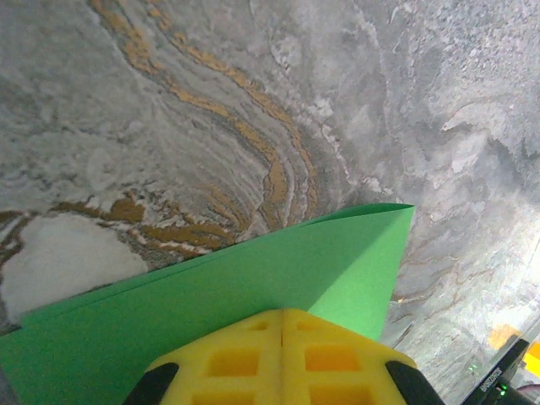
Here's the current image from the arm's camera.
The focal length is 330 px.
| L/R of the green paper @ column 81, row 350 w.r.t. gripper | Left. |
